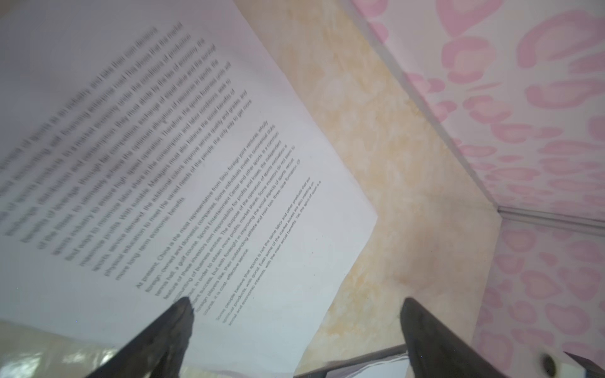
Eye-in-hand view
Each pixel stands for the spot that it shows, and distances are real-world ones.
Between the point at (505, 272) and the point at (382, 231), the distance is sixty-six centimetres.
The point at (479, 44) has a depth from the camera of twenty-three centimetres.
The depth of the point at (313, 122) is twenty centimetres.
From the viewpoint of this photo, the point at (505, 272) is sixty-four centimetres away.
